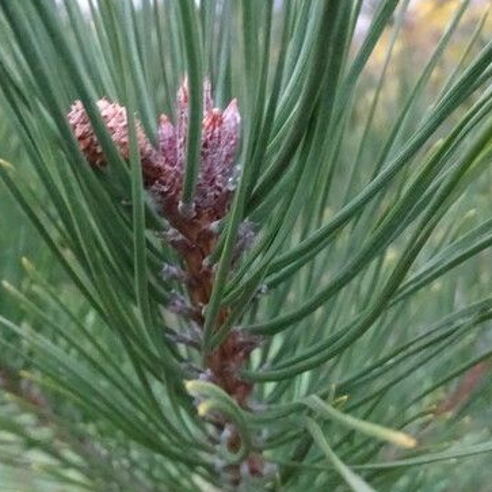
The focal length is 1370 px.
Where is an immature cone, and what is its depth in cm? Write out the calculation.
Pixel: (114, 132)
Edges: (67, 117), (153, 153)
Apparent size = √((153 - 67)² + (153 - 117)²) = 93 px
True size ≈ 2.1 cm
Depth = focal length × true size / apparent size = 1370 × 2.1 / 93 = 30.9 cm
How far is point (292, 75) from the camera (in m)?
0.318
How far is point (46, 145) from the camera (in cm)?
27.8
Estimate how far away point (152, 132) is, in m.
0.318
